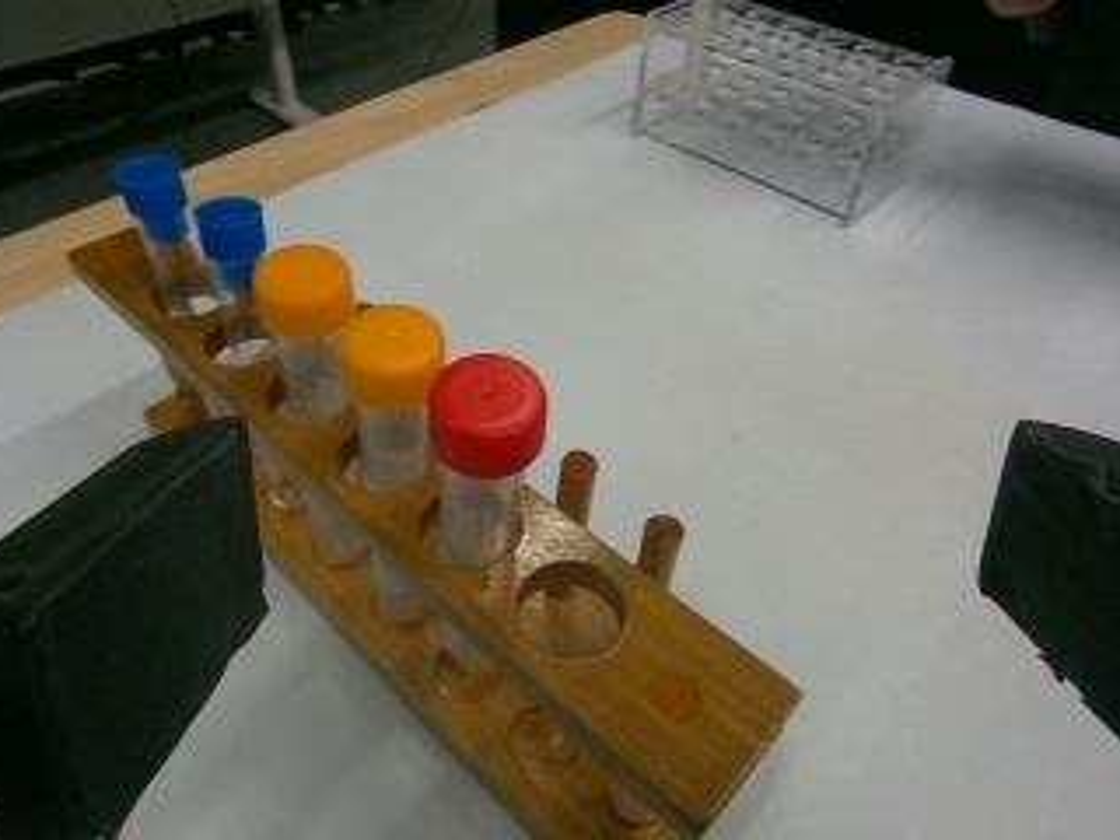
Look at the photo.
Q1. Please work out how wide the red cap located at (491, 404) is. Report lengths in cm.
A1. Approximately 2.0 centimetres

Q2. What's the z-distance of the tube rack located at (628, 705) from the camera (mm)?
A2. Approximately 141 millimetres

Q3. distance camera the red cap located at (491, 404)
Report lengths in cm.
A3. Approximately 13.6 centimetres

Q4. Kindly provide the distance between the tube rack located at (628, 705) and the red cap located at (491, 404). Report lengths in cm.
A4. Approximately 6.2 centimetres

